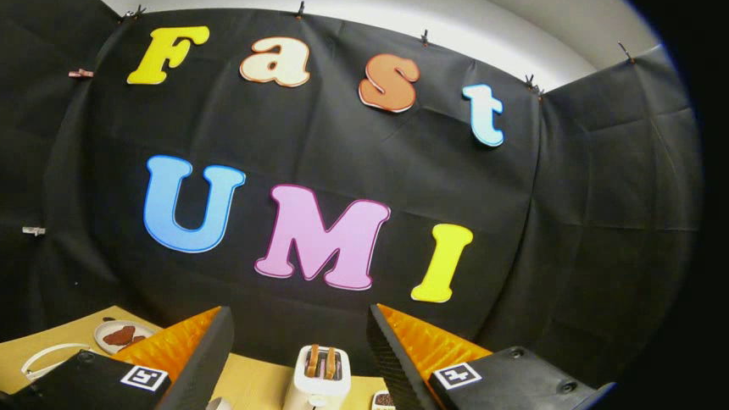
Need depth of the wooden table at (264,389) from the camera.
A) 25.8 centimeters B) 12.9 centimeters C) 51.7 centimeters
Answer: C)
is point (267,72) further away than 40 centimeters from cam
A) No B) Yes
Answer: B)
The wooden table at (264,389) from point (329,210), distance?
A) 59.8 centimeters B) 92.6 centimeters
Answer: A)
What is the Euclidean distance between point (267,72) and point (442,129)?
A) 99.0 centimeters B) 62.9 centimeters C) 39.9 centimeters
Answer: B)
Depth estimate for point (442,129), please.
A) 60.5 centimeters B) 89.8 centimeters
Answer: B)
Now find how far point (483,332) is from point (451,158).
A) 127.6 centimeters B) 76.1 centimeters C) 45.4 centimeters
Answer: B)
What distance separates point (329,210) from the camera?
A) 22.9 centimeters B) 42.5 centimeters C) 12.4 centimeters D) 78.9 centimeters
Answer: D)
